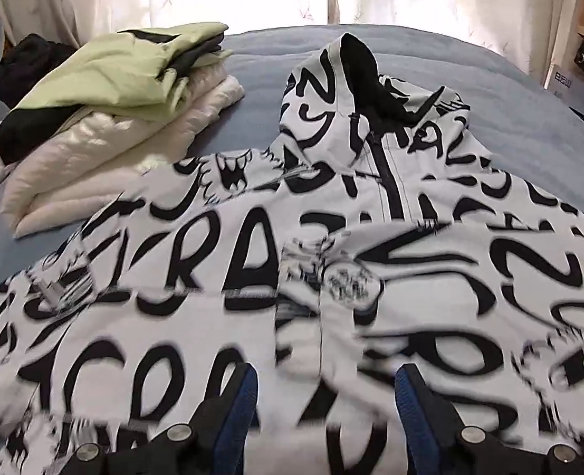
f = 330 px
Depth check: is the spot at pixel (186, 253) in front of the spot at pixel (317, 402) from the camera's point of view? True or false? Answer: false
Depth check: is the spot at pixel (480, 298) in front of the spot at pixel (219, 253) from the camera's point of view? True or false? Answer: true
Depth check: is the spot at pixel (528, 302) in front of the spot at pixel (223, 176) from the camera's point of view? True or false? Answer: true
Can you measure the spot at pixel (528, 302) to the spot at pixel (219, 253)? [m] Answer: 0.254 m
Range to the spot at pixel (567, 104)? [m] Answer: 0.838 m
